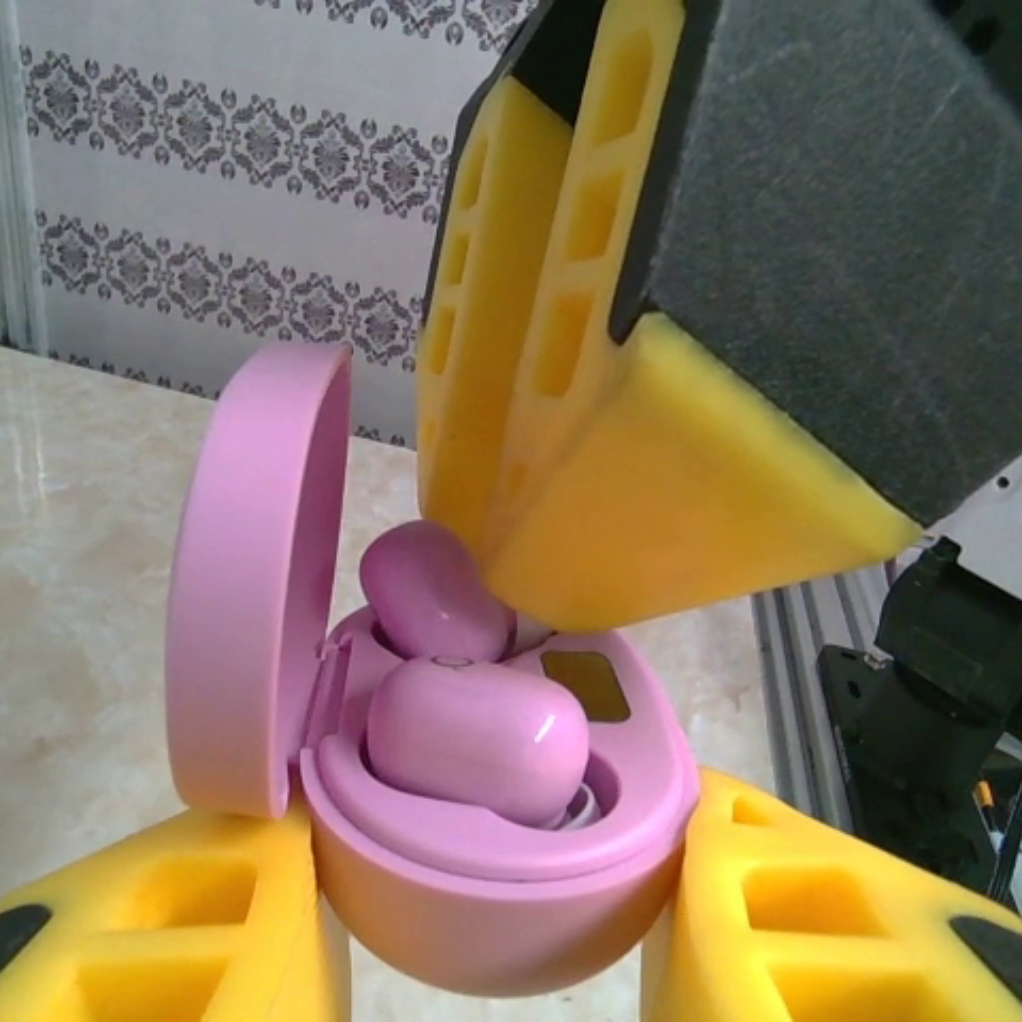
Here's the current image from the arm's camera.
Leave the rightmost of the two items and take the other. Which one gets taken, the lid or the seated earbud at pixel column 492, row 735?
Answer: The lid
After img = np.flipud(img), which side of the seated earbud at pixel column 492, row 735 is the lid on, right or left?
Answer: Left
